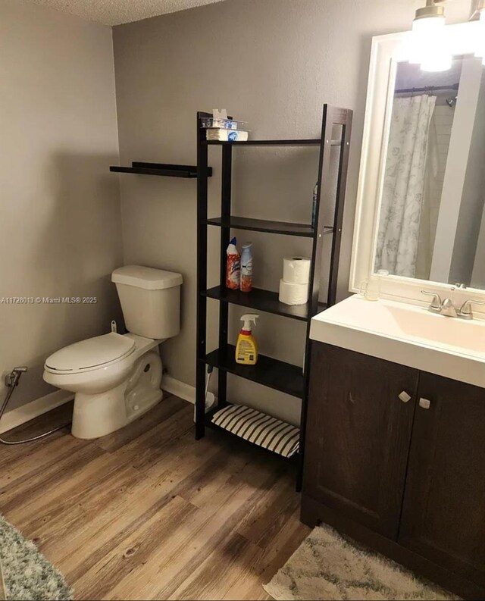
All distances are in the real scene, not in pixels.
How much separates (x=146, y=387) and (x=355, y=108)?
184 centimetres

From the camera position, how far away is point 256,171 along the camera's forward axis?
6.85 feet

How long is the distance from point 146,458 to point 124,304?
0.85 metres

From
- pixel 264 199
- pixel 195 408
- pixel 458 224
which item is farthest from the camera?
pixel 195 408

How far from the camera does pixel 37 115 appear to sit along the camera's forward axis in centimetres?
222

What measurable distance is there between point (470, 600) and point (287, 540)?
64 cm

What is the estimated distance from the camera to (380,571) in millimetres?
1608

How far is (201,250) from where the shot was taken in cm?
205

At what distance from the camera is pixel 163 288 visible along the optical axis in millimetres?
2418

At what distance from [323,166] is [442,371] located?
828 mm

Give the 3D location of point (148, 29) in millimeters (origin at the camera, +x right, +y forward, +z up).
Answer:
(-484, 2301, 1388)

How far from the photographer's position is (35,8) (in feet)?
6.94

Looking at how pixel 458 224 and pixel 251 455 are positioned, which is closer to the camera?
pixel 458 224

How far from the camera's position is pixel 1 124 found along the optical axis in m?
2.09

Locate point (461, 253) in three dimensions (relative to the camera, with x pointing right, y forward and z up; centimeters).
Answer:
(82, 169, 18)

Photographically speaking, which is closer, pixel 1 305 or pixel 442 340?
pixel 442 340

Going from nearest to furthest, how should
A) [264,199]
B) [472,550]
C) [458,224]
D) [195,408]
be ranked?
[472,550] < [458,224] < [264,199] < [195,408]

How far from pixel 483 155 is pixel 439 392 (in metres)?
0.86

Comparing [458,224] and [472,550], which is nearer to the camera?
[472,550]

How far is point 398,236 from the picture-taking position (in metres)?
1.80

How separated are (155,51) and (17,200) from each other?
1.04 meters

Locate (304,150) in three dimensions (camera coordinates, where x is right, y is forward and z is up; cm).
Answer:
(27, 193, 65)

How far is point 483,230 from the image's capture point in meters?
1.64
